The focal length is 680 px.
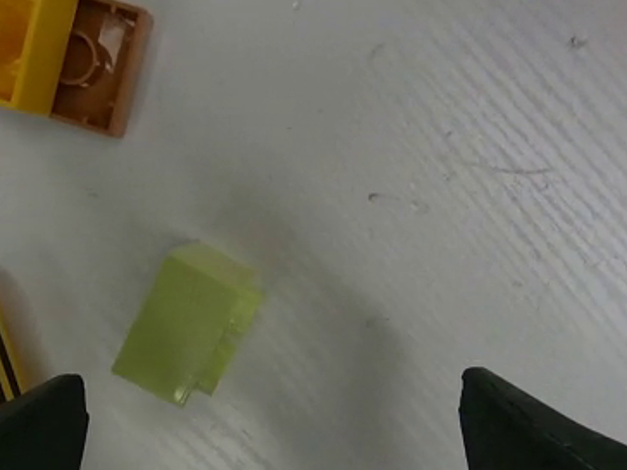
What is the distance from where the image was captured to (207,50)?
17.9 centimetres

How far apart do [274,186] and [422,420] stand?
7.6 centimetres

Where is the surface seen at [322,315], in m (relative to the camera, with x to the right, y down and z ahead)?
(0.002, 0.022, 0.184)

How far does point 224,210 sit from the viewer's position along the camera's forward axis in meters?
0.182

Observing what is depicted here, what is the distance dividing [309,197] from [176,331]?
0.052 metres

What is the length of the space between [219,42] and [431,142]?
2.37 inches

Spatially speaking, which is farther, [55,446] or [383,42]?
[383,42]

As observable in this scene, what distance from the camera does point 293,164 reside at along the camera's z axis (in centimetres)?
18.1

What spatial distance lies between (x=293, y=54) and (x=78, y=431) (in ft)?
0.347

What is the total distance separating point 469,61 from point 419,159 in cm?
2.7

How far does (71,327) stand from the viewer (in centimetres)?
18.6

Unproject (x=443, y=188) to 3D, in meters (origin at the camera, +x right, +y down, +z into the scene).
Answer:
(0.034, -0.012, 0.180)

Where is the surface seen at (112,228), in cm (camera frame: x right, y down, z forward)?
(-5.4, -0.2, 18.3)

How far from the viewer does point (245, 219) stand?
7.18 inches

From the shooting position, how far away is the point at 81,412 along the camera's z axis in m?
0.142

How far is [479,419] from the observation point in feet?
0.432

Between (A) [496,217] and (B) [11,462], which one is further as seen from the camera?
(A) [496,217]

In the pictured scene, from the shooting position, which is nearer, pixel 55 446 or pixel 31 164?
pixel 55 446

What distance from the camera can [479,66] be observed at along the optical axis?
0.584ft

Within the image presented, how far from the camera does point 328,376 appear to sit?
0.185 metres

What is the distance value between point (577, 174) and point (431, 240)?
0.041m
